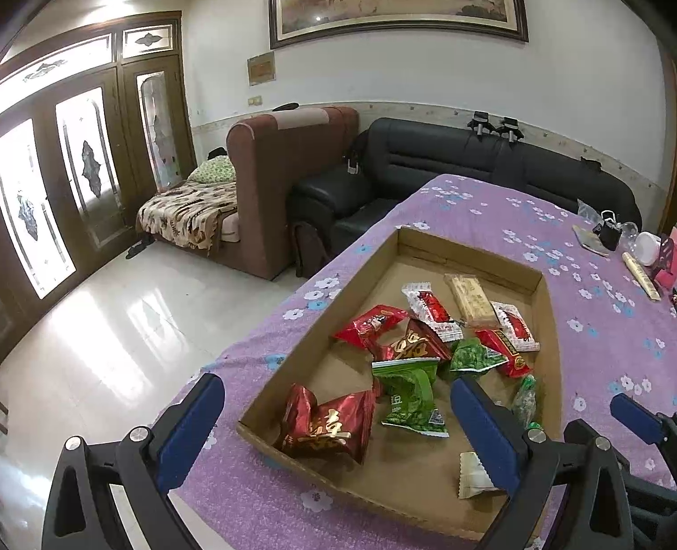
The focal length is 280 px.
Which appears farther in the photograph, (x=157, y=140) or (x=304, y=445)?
(x=157, y=140)

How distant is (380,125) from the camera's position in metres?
1.547

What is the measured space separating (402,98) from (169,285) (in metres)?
2.029

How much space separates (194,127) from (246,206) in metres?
2.260

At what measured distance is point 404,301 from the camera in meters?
0.286

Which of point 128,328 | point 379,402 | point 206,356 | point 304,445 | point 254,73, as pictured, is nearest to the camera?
point 304,445

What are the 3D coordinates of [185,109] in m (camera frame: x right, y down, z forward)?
(-1.731, -1.940, 2.365)

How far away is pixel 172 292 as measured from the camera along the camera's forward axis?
5.172ft

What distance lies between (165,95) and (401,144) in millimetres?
2623

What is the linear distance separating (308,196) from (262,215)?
249 mm

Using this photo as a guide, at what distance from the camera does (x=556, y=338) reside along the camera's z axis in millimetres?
191

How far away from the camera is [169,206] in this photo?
5.924 ft

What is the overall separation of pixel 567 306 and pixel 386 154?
4.908 feet

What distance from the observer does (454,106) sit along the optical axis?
55.06 inches

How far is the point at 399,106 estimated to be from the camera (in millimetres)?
1581

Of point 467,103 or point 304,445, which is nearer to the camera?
point 304,445

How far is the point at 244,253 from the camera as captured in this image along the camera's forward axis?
4.963ft

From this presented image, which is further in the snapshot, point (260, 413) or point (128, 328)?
point (128, 328)

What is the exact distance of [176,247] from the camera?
2.071 meters

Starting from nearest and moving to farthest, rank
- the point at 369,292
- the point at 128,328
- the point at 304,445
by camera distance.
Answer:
the point at 304,445, the point at 369,292, the point at 128,328

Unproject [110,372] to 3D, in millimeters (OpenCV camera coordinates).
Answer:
(-1253, 501, 1045)

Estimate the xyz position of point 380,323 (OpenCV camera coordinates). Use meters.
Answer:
(0.037, 0.043, 0.237)

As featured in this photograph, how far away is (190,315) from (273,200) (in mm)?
797
